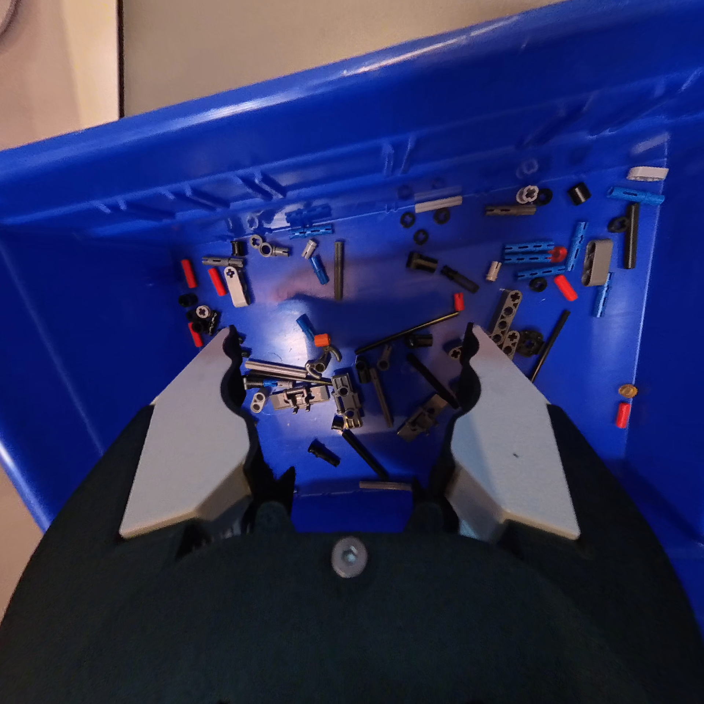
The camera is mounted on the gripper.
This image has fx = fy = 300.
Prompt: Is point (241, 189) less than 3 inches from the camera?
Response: No.

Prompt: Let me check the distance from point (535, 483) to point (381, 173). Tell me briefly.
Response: Around 4.2 inches.

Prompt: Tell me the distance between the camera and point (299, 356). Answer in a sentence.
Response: That's 7.4 inches.

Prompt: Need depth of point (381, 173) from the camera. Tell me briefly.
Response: Roughly 4.3 inches from the viewpoint.

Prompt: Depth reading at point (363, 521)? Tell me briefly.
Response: Estimated at 7.6 inches.

